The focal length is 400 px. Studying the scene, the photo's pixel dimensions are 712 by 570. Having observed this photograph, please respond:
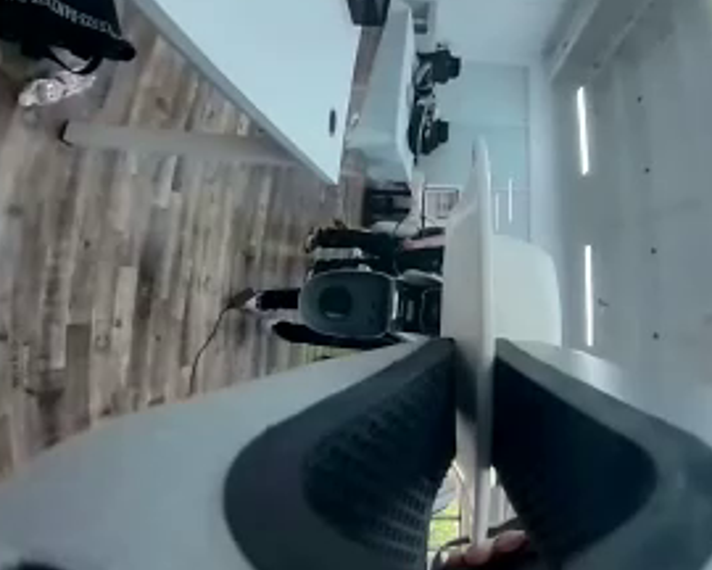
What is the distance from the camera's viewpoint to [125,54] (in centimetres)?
86.8

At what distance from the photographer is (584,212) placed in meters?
4.40

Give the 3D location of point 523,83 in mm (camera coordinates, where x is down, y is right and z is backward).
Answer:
(-2589, 2143, -4415)

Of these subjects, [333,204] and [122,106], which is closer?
[122,106]

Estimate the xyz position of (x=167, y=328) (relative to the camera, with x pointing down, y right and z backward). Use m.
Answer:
(0.176, -0.671, -1.495)

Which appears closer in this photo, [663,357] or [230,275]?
[230,275]

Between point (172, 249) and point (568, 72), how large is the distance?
16.543 feet

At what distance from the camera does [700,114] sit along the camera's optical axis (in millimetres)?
2529

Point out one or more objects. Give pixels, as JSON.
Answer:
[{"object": "plate", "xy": [478, 244]}]

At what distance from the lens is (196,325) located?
168.2 cm

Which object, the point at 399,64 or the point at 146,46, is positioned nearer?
the point at 146,46

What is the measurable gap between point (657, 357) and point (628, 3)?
3918 millimetres

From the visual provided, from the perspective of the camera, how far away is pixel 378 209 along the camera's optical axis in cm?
454.6

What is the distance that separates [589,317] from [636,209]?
56.97 inches

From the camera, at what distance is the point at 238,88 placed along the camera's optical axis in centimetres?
40.2

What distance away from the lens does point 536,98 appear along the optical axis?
436.6 cm

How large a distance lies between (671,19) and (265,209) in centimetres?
434.8

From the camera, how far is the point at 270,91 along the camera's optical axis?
0.48 m
